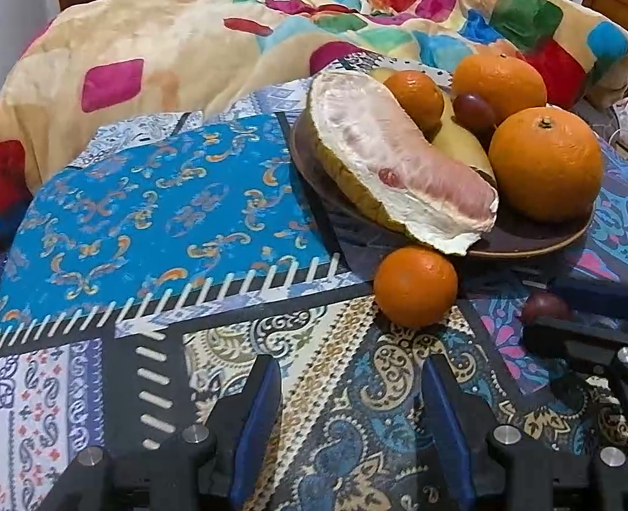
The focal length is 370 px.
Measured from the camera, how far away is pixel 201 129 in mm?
245

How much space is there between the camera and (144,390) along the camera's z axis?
0.417 ft

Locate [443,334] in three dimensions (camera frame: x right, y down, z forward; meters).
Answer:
(0.053, 0.033, 0.143)

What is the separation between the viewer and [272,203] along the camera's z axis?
0.197m

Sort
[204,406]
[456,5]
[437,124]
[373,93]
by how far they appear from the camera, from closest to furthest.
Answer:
1. [204,406]
2. [373,93]
3. [437,124]
4. [456,5]

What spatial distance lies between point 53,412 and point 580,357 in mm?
212

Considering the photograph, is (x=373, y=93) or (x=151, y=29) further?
(x=151, y=29)

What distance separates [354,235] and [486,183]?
0.068 metres

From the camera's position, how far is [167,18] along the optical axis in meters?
0.546

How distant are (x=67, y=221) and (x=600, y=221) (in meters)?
0.347

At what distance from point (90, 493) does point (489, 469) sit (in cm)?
8.5

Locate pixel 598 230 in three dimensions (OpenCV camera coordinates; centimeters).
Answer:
(18.3, -1.8, 18.7)

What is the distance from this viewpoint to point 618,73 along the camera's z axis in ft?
1.639

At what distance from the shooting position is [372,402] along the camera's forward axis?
0.410 ft

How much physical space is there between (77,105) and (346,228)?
17.11 inches

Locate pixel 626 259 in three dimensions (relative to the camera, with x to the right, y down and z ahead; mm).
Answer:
(196, 0, 171)

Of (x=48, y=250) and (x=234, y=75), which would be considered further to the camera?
(x=234, y=75)

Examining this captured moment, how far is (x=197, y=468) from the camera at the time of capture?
0.227ft

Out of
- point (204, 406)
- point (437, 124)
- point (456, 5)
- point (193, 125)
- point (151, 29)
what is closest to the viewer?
point (204, 406)

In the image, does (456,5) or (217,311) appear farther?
(456,5)

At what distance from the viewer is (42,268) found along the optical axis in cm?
16.9

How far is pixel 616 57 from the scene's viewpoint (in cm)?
43.4

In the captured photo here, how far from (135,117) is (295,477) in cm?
42.0
